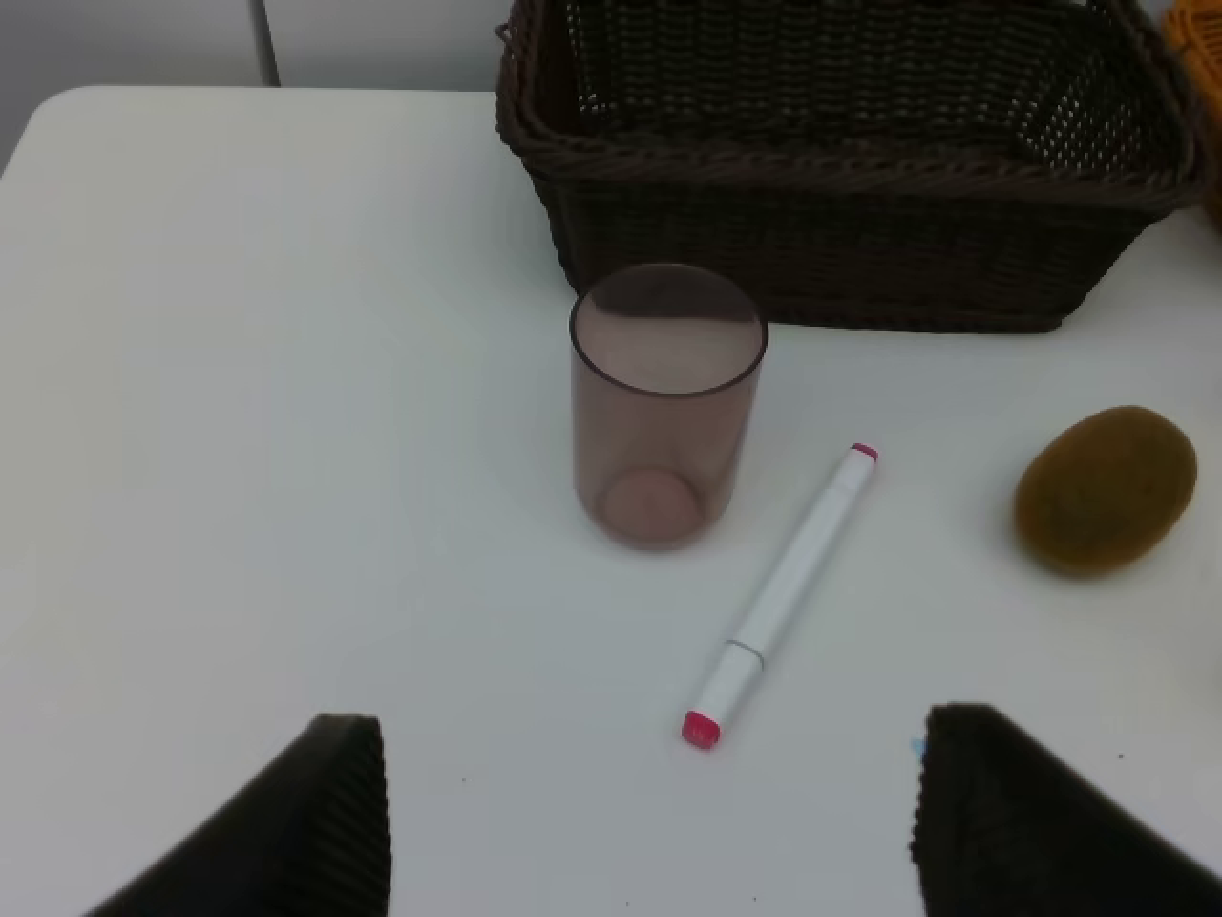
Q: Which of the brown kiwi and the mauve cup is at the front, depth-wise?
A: the mauve cup
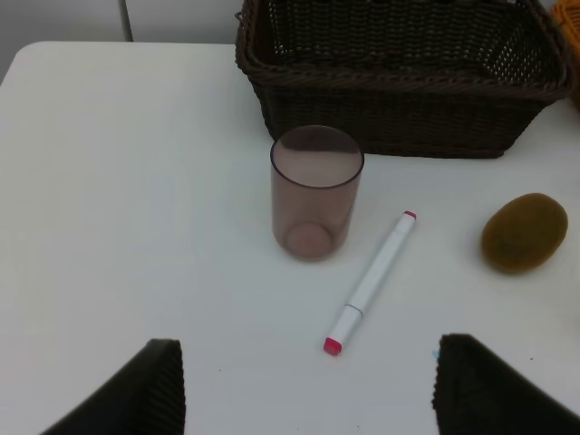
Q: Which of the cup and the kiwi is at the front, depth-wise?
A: the cup
